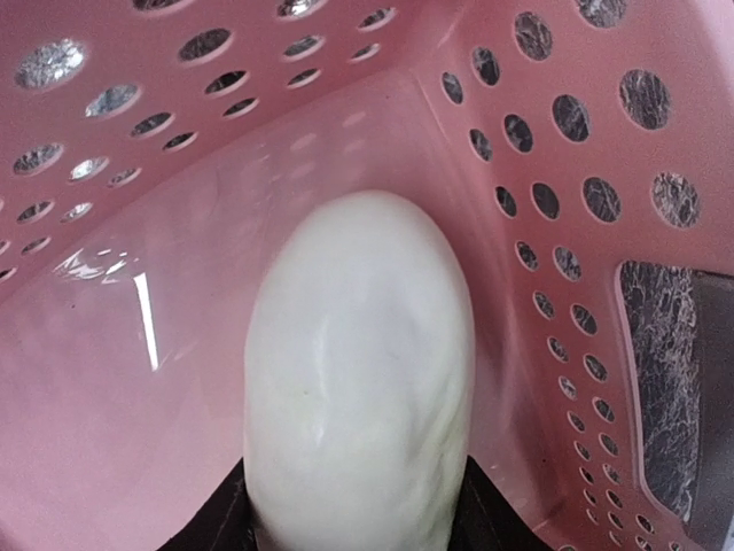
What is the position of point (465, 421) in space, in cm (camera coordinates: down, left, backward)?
(3.0, -2.3, -7.6)

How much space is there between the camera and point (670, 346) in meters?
0.14

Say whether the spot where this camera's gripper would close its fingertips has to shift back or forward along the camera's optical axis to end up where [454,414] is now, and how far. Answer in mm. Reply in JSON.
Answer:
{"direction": "back", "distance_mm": 21}

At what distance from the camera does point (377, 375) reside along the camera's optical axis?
6.7 centimetres

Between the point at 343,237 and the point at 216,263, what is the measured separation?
43 millimetres

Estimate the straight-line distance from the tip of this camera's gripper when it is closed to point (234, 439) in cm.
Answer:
4.1

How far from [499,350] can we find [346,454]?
6.9 cm

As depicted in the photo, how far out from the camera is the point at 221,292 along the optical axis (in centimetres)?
10.1

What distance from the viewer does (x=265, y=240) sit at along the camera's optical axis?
10.0cm

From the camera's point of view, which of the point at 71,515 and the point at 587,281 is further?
the point at 71,515

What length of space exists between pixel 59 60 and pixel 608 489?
0.21 m

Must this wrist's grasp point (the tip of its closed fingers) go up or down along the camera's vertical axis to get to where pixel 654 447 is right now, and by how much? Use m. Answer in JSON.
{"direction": "down", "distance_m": 0.036}

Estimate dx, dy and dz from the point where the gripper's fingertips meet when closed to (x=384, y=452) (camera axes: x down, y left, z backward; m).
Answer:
(-0.021, -0.005, 0.029)

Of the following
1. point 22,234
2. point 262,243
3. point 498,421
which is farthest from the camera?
point 498,421

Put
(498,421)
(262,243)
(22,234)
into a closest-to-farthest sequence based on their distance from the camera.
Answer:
(22,234)
(262,243)
(498,421)

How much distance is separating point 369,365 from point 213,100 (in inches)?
2.20

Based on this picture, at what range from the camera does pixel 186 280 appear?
99mm

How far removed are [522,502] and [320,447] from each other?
117 mm

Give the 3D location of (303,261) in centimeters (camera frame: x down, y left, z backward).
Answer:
(-0.3, 1.0, -7.4)

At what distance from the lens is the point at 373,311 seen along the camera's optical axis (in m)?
0.07

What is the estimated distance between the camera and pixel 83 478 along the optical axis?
0.343 ft

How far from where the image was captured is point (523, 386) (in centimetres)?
11.9

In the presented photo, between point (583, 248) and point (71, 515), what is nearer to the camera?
point (583, 248)

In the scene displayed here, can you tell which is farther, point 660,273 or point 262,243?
point 660,273

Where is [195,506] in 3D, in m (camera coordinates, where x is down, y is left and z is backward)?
(0.079, 0.055, -0.112)

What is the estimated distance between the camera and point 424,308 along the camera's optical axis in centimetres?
7.2

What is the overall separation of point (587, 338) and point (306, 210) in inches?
3.02
